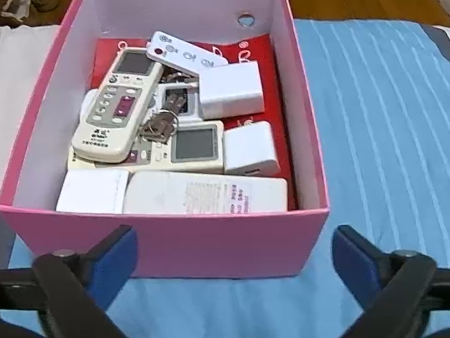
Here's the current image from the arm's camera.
Looking through the camera, the big white remote near 107,132 is about 346 millimetres away.
To grasp the white charger near 230,89, the gripper must open about 57 millimetres.
Seen from the camera, of the blue cloth near 412,165 and the pink box near 196,1 the further one is the pink box.
The white charger near 230,89 lies at roughly 369 millimetres from the camera.
Measured point to point, the white charger near 230,89 and the blue cloth near 412,165 are 187 millimetres apart.
